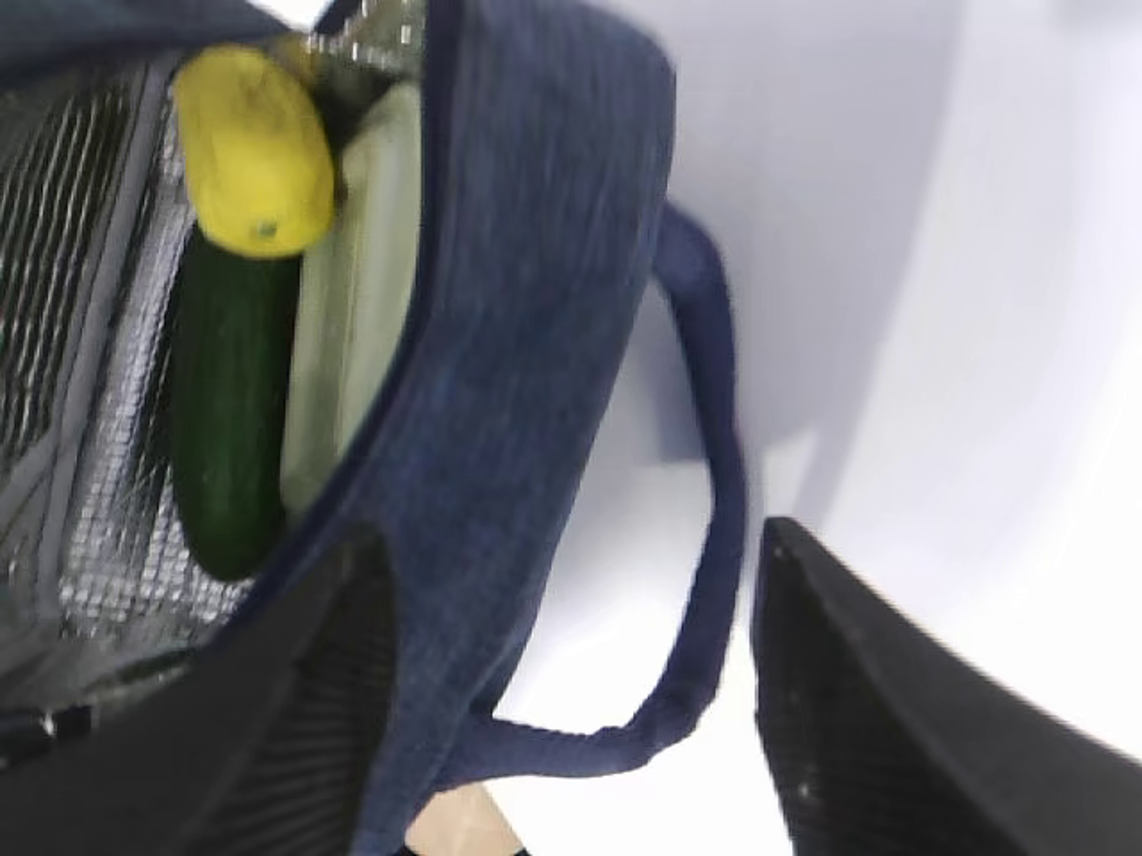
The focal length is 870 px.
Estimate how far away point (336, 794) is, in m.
0.094
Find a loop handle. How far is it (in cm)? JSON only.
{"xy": [714, 464], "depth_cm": 24.7}
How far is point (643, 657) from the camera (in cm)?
27.8
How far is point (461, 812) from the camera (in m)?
0.360
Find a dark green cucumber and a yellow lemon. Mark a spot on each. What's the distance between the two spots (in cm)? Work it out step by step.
Dark green cucumber: at (229, 419), depth ≈ 30.4 cm
Yellow lemon: at (261, 154), depth ≈ 25.5 cm
Difference in the image plane ≈ 8.3 cm
Depth difference = 30.4 - 25.5 = 4.9 cm
Total distance = √(difference in the image plane² + depth difference²) = √(8.3² + 4.9²) = 9.6 cm
